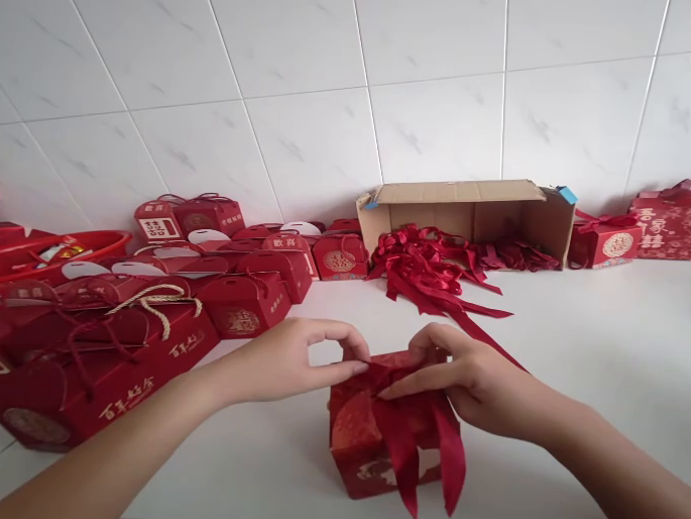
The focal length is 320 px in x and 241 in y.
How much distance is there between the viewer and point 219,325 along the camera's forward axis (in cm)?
50.4

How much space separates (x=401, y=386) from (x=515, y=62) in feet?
2.22

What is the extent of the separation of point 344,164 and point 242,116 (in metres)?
0.24

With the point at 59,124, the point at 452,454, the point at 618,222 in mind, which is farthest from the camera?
the point at 59,124

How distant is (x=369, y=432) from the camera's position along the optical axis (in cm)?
23.8

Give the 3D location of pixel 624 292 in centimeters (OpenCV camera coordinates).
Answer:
(43.0, 7.0, 44.4)

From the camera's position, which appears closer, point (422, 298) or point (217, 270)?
point (422, 298)

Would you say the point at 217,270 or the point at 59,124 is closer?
the point at 217,270

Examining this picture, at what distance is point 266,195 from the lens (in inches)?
30.07

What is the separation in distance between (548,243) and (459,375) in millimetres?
485

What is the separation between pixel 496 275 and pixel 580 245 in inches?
6.93

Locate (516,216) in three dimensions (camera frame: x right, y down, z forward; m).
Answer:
(0.366, -0.121, 0.631)

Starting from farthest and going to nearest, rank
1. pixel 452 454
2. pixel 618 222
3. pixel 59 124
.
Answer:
1. pixel 59 124
2. pixel 618 222
3. pixel 452 454

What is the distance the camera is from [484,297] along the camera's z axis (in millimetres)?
507

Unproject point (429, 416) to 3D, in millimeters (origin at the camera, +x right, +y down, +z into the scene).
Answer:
(60, 145, 233)

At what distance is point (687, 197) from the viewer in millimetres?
473

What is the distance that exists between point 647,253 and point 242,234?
2.760 feet

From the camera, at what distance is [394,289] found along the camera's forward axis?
1.849ft

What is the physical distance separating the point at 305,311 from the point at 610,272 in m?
1.20

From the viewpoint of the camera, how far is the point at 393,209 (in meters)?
0.71

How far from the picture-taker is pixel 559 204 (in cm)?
49.1

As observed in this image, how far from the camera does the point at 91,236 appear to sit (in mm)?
932
